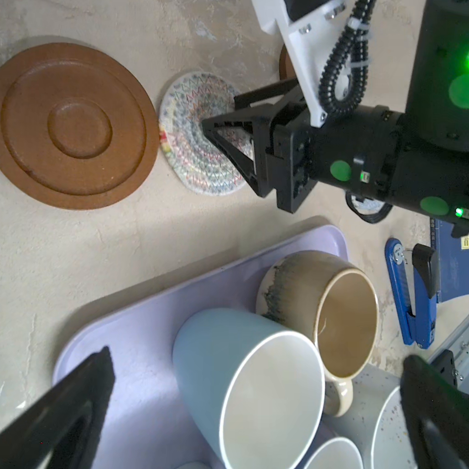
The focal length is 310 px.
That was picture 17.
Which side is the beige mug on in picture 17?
Right
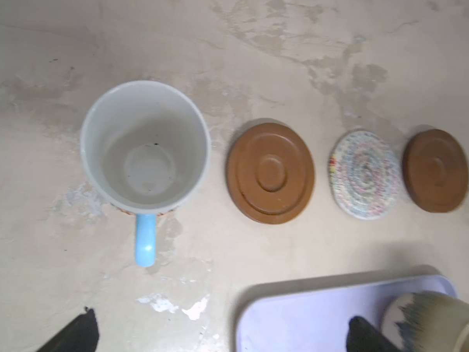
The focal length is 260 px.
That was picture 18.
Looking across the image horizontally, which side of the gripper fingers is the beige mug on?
Right
